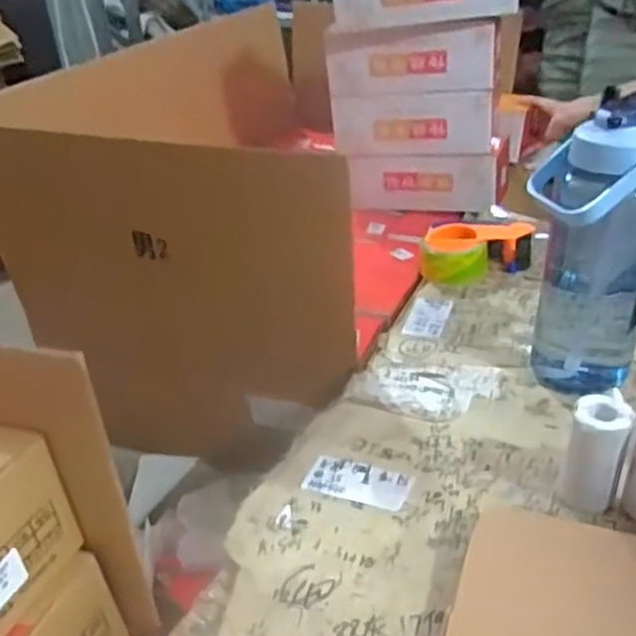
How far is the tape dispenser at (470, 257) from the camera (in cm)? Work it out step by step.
Edges: (420, 254), (528, 252)
Real span: about 15.5 cm
Span in the image = sqrt((528 - 420)^2 + (254 - 252)^2) = 108 px
Focal length: about 710 px
Distance = focal length * real span / span in the image = 710 * 15.5 / 108 = 101.9 cm
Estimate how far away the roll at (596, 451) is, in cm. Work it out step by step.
Edges: (616, 388), (581, 513)
Real span: about 11.5 cm
Span in the image = sqrt((616 - 581)^2 + (513 - 388)^2) = 130 px
Distance = focal length * real span / span in the image = 710 * 11.5 / 130 = 62.8 cm
